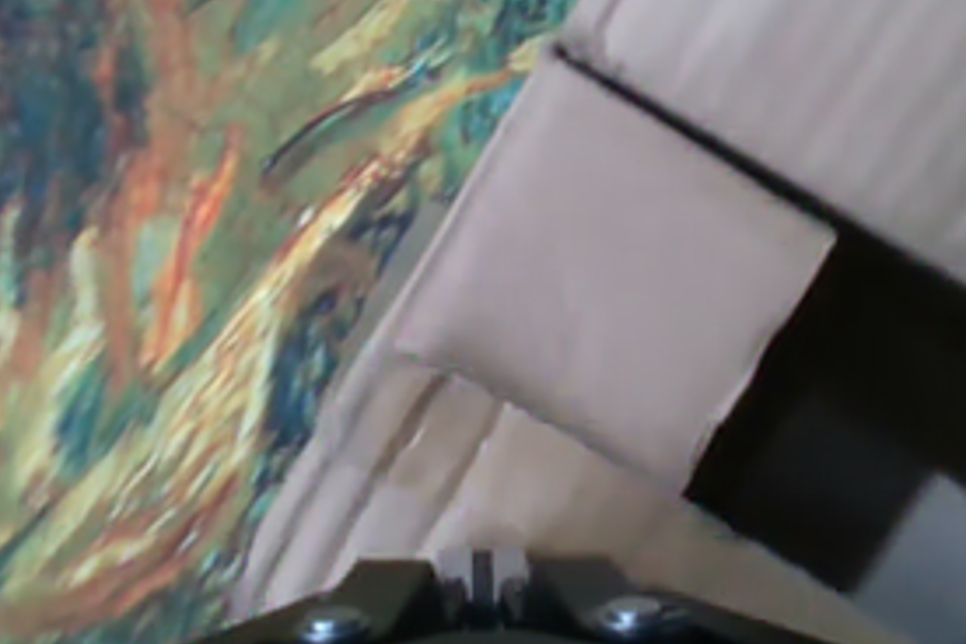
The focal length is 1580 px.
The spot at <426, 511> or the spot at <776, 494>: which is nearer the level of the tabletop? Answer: The spot at <776, 494>.
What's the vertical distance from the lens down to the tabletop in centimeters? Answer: 39.4cm.
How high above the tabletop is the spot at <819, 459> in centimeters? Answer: 6.5cm.
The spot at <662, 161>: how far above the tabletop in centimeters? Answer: 14.2cm.
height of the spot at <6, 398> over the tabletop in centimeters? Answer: 0.0cm.
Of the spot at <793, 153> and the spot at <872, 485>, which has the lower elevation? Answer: The spot at <872, 485>.
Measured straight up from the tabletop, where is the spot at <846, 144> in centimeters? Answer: 14.8cm.
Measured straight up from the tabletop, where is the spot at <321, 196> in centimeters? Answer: 0.0cm.
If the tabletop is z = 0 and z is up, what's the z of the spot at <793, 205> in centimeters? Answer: 13.9cm.
